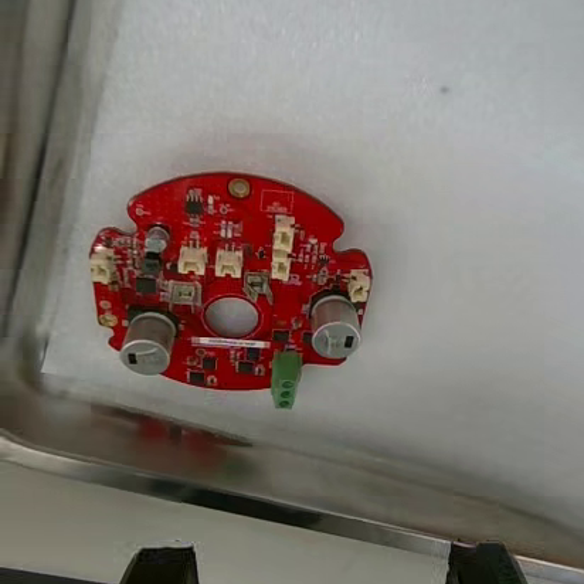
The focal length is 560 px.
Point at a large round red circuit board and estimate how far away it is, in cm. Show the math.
Pixel: (282, 253)
Endpoints: (92, 281), (370, 281)
Apparent size = 370 - 92 = 278 px
Actual size: about 8.9 cm
Distance = focal length * actual size / apparent size = 560 * 8.9 / 278 = 17.9 cm
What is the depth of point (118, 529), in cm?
25.4
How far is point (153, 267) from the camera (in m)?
0.174
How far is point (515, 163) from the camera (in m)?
0.186
